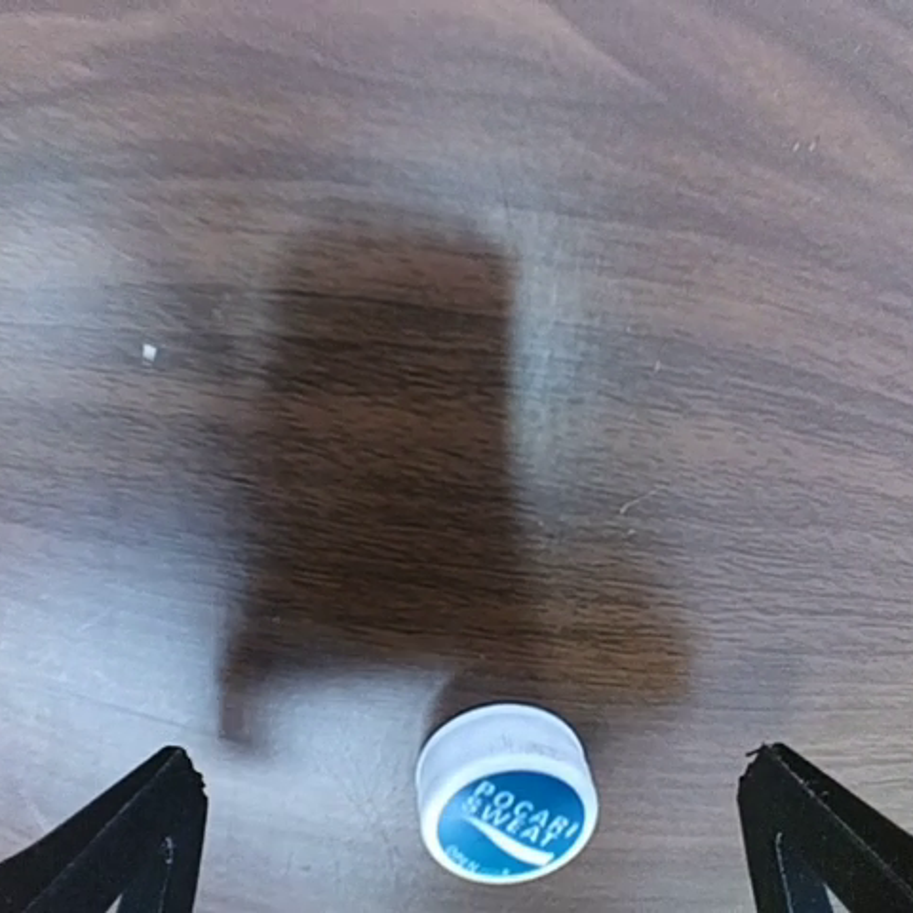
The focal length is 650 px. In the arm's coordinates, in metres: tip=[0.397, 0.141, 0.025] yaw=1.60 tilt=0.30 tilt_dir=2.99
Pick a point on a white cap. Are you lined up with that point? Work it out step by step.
White cap: pixel (506, 799)
Where the gripper would land: (474, 798)
Error right in the image ≈ 0.004 m
Error up in the image ≈ 0.001 m
Image right, in the arm's axes = (cos(yaw), sin(yaw)) = (cos(1.60), sin(1.60)) = (-0.029, 1.000)
Image up, in the arm's axes = (-sin(yaw), cos(yaw)) = (-1.000, -0.029)
Move = error right × image right + error up × image up = 0.004 × (-0.029, 1.000) + 0.001 × (-1.000, -0.029) = (-0.001, 0.004) m
Goal = tip + move = (0.397, 0.141) + (-0.001, 0.004) = (0.396, 0.145) m
Length of the move = √((-0.001)² + 0.004²) = 0.004 m
Lined up (within 0.02 m)? 0.004 < 0.02, so yes
